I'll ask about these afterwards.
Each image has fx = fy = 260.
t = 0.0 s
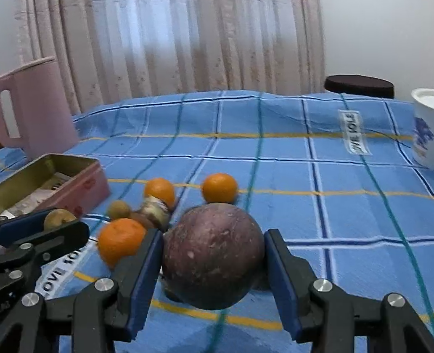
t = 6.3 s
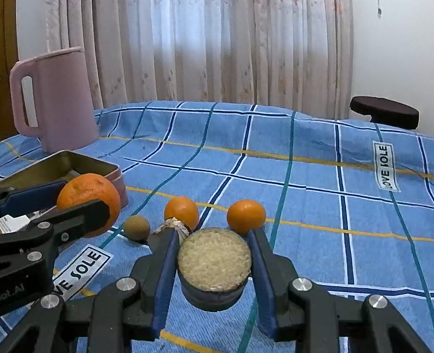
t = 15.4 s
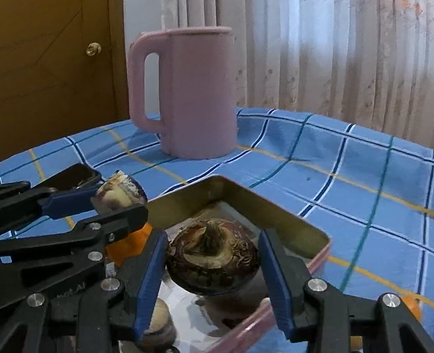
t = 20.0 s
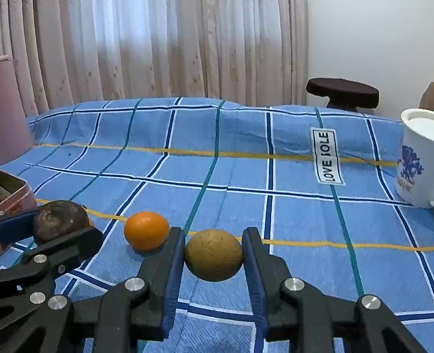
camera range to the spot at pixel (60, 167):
0.364 m.
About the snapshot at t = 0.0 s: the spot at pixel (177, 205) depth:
0.279 m.
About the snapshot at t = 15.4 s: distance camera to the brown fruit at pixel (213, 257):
0.106 m.
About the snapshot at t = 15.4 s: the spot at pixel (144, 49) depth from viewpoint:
0.338 m.
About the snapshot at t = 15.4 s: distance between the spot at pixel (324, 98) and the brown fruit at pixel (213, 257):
1.253 m.
